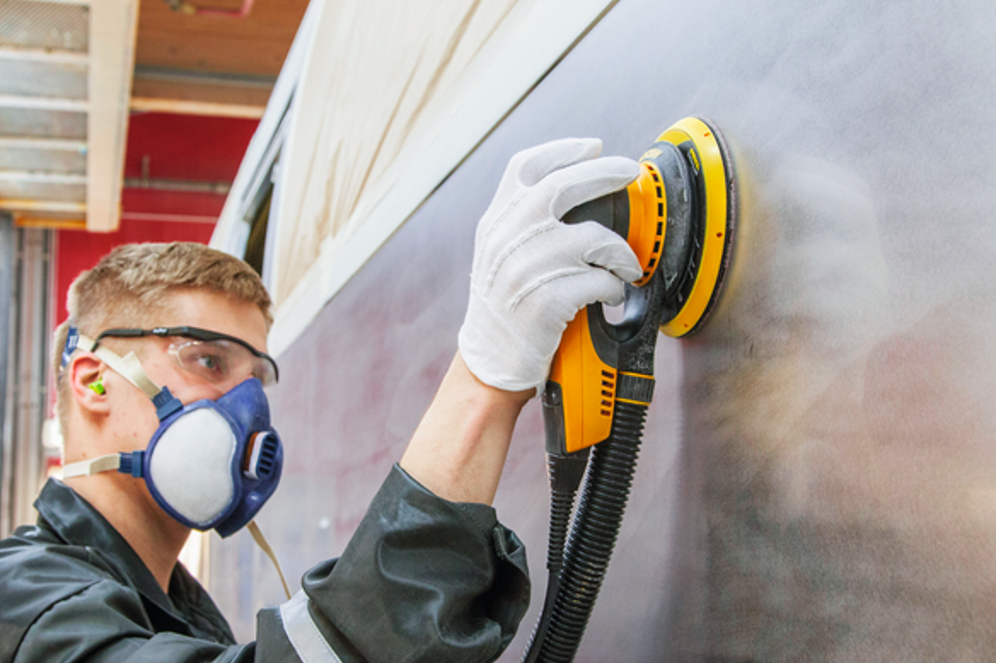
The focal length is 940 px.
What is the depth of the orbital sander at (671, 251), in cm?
76.0
